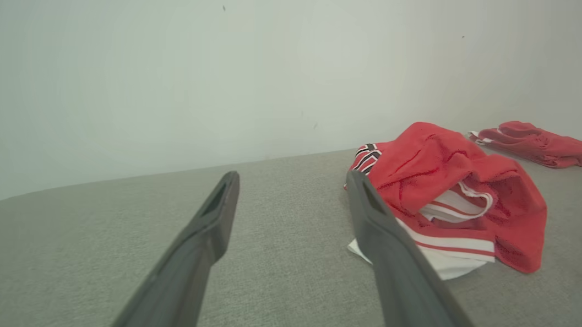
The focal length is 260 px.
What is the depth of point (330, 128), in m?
0.655
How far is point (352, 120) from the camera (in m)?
0.663
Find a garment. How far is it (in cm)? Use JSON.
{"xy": [449, 192], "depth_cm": 23.4}
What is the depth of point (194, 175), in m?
0.408
